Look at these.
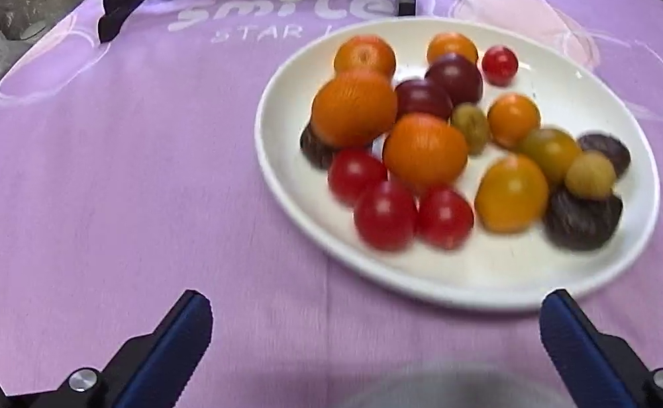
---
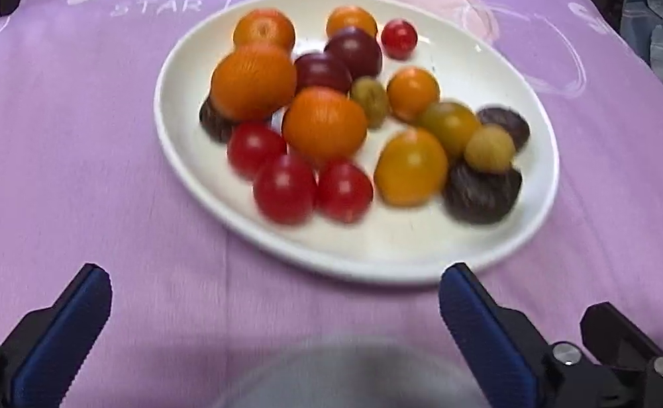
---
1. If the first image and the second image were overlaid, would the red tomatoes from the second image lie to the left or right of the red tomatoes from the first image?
left
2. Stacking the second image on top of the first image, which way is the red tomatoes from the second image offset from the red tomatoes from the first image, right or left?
left
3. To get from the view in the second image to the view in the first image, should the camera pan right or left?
left
